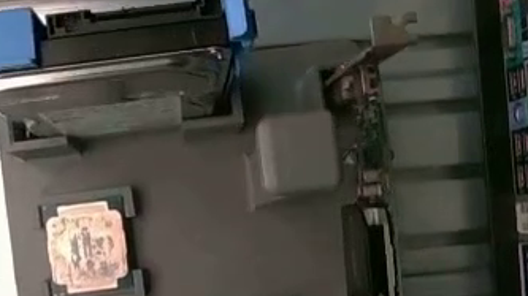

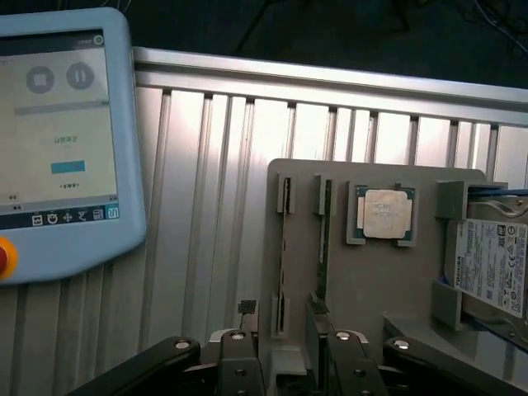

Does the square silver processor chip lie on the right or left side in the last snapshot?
Right
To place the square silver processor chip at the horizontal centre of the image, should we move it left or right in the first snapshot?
Right
